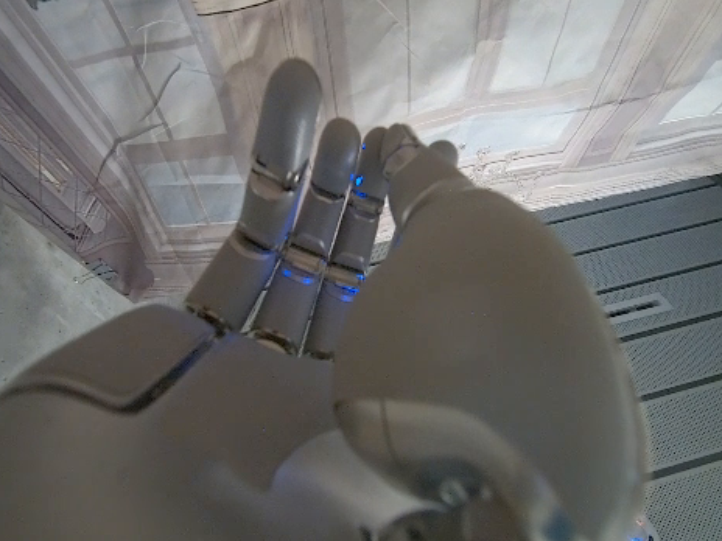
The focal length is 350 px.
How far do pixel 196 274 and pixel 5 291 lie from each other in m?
0.340

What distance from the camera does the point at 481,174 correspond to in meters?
0.665

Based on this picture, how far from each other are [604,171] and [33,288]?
3.852 feet

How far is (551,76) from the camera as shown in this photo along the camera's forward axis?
50.5cm

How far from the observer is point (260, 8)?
42.0cm

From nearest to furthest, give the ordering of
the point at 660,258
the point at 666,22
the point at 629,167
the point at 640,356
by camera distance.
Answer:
the point at 666,22, the point at 629,167, the point at 640,356, the point at 660,258

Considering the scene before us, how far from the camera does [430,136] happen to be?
544 mm

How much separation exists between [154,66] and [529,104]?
1.753ft

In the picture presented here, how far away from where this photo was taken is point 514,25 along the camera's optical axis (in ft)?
1.434

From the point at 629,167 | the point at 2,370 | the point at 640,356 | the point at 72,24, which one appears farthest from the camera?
the point at 640,356

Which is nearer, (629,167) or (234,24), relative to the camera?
(234,24)

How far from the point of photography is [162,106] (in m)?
0.490

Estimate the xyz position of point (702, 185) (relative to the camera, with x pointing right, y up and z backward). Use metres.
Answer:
(1.757, 0.401, -1.874)

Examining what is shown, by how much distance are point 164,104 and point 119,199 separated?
8.19 inches

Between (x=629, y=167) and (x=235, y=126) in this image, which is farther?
(x=629, y=167)

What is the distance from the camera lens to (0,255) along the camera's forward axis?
0.623 meters

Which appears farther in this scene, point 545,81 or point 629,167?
point 629,167

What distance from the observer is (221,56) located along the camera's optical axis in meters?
0.452

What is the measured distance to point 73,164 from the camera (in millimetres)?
533

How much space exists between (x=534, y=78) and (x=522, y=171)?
0.659 ft

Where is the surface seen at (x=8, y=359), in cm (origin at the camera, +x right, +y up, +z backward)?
(-63.6, -14.9, -59.4)

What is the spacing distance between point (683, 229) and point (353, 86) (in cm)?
197.2

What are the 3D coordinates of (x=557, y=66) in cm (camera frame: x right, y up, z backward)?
(26.9, 25.9, -49.3)
